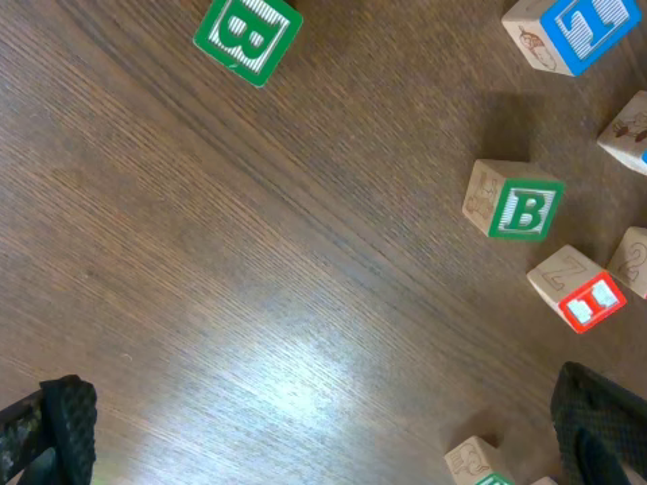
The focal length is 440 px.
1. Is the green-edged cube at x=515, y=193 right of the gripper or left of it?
right
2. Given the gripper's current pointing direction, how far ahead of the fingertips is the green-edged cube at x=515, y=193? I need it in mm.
116
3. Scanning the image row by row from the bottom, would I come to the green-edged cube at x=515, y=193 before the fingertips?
no
